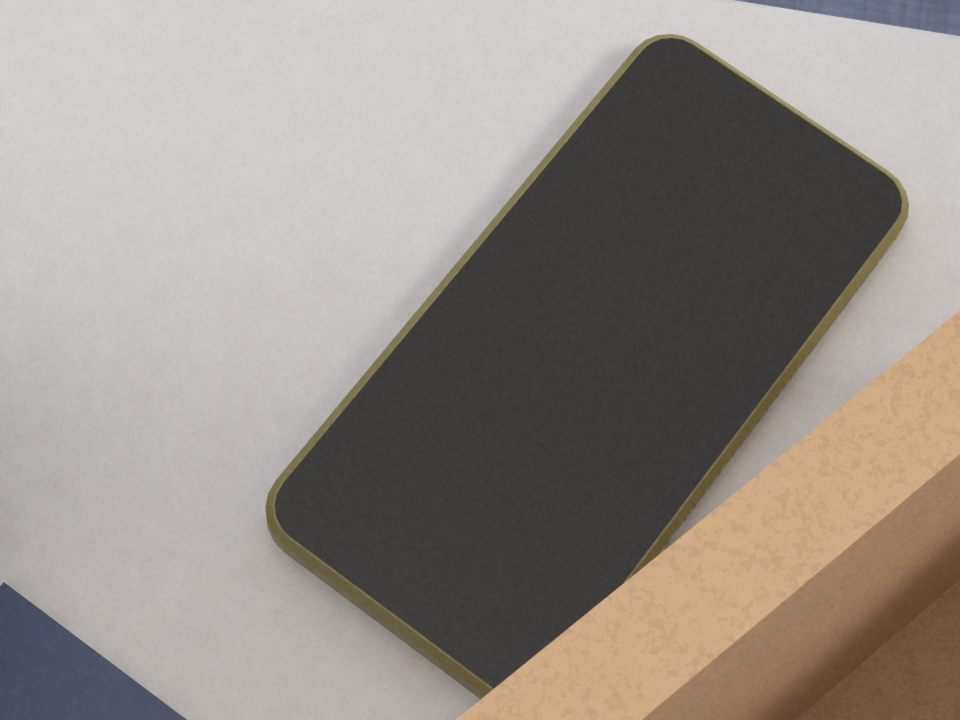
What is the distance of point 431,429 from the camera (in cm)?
49.8

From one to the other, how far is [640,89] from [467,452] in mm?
96

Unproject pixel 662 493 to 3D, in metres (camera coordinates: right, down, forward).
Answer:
(0.039, 0.028, 0.495)

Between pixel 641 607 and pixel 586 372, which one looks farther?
pixel 586 372

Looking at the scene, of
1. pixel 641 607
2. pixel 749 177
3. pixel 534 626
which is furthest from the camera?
pixel 749 177

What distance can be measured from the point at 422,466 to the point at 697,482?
5.8 centimetres

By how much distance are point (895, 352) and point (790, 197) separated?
0.042 m

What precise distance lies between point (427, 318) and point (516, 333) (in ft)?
0.064

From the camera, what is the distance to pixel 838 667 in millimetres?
443

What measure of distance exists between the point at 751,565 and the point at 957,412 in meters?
0.032

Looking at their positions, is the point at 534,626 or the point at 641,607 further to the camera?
the point at 534,626

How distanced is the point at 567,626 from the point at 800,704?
0.055 meters

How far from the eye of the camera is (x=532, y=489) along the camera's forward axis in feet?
1.621

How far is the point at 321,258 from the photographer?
0.520 metres

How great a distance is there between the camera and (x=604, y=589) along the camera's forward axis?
1.598ft

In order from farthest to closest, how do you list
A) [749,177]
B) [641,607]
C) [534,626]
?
[749,177] → [534,626] → [641,607]

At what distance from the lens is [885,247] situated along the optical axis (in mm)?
521

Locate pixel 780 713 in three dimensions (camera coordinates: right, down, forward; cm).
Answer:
(5.5, 6.5, 43.1)

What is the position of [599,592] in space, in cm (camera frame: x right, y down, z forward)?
(2.5, 4.8, 48.7)

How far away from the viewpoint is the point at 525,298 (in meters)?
0.510

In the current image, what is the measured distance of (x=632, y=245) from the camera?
20.32 inches

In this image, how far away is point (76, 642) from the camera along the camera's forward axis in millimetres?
482

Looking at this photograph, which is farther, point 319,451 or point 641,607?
point 319,451
